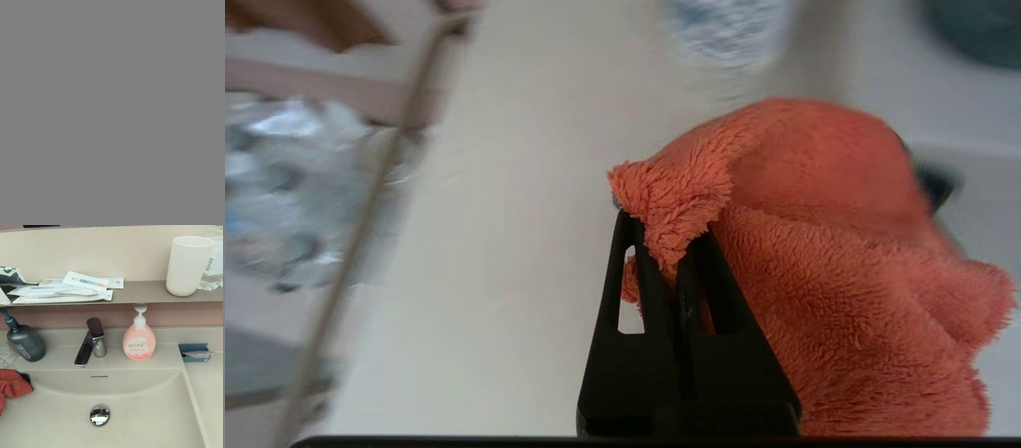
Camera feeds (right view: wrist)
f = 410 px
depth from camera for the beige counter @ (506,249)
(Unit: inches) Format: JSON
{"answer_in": 9.1}
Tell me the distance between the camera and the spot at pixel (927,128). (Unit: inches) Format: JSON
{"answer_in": 6.7}
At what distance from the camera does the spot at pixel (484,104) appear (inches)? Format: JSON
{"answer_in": 10.2}
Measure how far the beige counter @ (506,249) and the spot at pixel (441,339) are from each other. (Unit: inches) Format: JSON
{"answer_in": 2.4}
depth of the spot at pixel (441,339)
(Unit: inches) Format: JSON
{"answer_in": 8.8}
